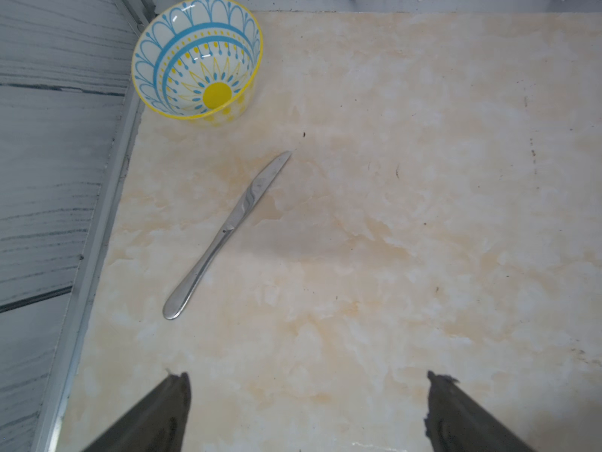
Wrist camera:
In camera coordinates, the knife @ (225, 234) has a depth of 0.235 m.
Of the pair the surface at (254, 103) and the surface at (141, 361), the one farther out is the surface at (254, 103).
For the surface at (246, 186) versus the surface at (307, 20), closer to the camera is the surface at (246, 186).
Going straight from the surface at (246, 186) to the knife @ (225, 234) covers 0.049 m.
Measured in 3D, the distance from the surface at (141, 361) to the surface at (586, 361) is 0.364 m.
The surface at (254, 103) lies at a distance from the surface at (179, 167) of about 0.100 m.
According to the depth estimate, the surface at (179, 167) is 0.259 m from the camera.
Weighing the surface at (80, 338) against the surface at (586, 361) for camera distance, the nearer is the surface at (586, 361).
